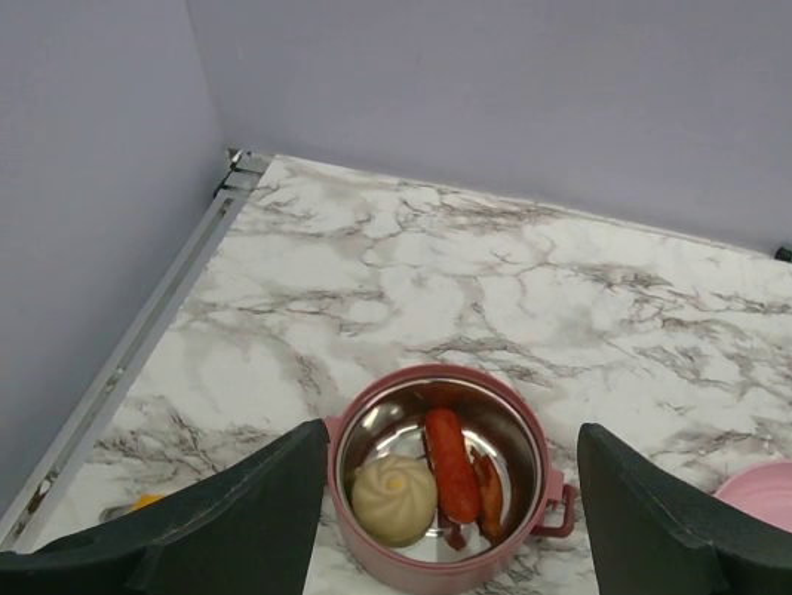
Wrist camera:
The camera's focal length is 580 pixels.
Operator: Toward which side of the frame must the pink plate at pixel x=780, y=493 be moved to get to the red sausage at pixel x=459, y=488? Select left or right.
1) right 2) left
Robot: 2) left
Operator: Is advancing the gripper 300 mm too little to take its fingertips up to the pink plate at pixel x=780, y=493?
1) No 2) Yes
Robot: 1) No
